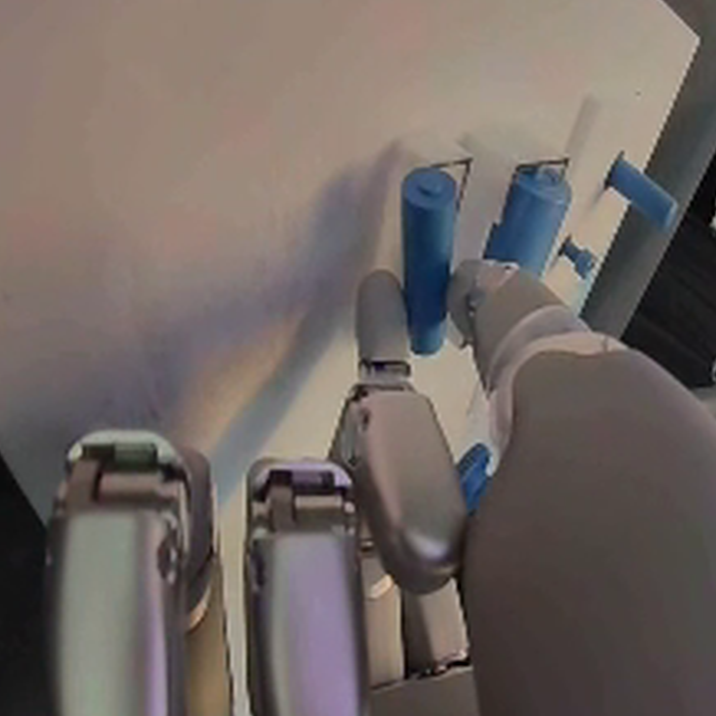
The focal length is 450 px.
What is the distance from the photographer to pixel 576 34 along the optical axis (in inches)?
5.51

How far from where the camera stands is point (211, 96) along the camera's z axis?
8.3cm

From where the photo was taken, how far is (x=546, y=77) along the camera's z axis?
145mm

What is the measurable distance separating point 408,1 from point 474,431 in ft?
0.856

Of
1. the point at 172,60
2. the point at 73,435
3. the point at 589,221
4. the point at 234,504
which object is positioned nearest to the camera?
the point at 172,60

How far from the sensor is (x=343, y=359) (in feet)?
0.515

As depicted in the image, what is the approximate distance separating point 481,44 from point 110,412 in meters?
0.128

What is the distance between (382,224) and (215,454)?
7.6cm

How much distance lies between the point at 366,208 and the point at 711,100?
44.8 centimetres

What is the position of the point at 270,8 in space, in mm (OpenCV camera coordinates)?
(-20, -55, 80)

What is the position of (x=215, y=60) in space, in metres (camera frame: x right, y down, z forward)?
(-0.029, -0.046, 0.079)

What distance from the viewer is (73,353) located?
0.089 meters

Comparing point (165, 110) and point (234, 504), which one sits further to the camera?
point (234, 504)

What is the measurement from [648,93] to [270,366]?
247mm

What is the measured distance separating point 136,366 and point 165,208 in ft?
0.102

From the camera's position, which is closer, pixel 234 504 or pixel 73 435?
pixel 73 435

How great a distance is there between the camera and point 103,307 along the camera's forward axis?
8.9 centimetres

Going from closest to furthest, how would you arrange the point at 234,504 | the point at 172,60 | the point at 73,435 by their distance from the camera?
the point at 172,60 → the point at 73,435 → the point at 234,504

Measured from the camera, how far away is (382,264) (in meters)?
0.144

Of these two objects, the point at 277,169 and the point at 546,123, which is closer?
the point at 277,169

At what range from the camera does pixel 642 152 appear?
0.254 m

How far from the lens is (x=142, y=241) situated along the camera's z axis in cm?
8.9

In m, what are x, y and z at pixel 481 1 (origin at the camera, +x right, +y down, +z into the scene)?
(0.030, -0.082, 0.108)
